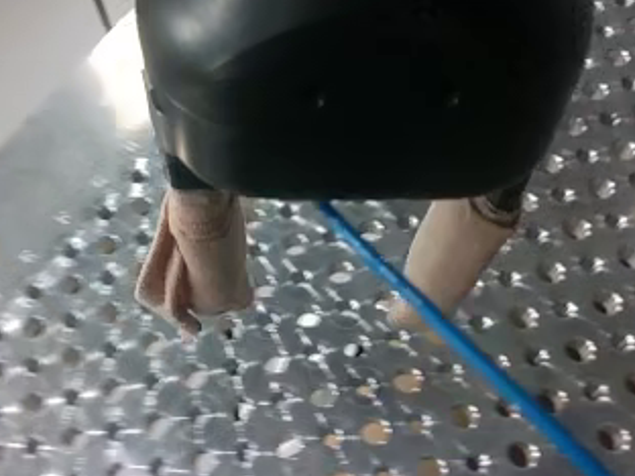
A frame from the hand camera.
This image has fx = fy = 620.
- Estimate the true distance between the spot at pixel (60, 55) and the spot at pixel (88, 257).
1: 112.8 cm
2: 77.9 cm
3: 163.2 cm
4: 53.8 cm
- 1
- How long would a straight line from the spot at pixel (403, 440) to the spot at pixel (41, 241) be?
1: 10.1 cm
2: 23.7 cm
3: 15.5 cm
4: 36.3 cm
- 3
- How far off is the spot at pixel (41, 241) from whoever took this picture?
1: 40.2 cm
2: 14.1 cm
3: 8.3 cm
4: 23.8 cm
- 4
